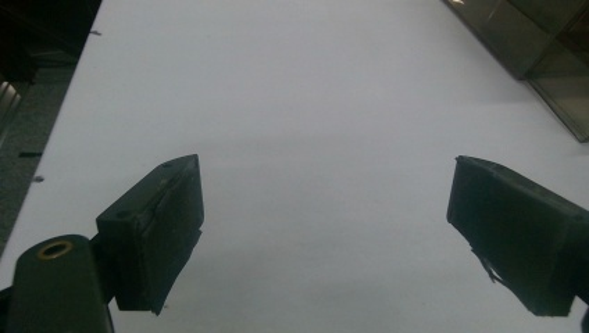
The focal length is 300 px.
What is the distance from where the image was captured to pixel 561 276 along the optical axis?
64 millimetres

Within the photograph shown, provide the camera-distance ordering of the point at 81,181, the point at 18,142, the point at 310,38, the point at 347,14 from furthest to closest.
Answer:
the point at 18,142, the point at 347,14, the point at 310,38, the point at 81,181

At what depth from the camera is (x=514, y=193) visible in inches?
2.88

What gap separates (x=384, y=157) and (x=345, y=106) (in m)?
0.044

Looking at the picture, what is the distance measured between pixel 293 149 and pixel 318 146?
0.014m

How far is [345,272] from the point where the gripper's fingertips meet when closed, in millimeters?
46

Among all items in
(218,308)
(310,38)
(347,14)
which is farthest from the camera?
(347,14)

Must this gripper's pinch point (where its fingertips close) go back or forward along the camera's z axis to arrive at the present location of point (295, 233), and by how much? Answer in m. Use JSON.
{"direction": "forward", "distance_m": 0.023}

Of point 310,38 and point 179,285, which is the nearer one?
point 179,285

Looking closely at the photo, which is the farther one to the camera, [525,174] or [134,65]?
[134,65]

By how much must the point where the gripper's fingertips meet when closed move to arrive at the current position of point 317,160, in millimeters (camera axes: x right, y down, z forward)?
(2, -5, 49)

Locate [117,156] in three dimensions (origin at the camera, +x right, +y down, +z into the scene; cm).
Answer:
(-8.9, -0.5, 15.1)

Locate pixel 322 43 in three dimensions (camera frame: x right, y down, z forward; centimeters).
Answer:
(2.2, -9.4, 23.0)

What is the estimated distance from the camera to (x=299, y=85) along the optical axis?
0.197m

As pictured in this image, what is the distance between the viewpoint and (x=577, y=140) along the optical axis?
19.0 centimetres

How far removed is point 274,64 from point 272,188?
3.96 inches

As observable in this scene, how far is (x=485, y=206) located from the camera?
81 mm

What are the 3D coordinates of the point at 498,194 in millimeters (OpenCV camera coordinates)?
(53, 7, 77)

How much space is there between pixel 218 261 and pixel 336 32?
200 mm

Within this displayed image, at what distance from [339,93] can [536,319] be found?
5.89 inches

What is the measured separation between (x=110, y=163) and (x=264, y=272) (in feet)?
0.309

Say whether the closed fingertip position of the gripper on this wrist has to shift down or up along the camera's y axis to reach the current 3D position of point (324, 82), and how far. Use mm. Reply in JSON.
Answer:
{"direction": "up", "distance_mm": 58}

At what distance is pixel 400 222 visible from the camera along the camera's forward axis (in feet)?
0.468

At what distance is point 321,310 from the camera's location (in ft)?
0.383

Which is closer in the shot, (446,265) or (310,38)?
(446,265)

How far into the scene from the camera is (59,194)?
136mm

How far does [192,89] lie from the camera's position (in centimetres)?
18.5
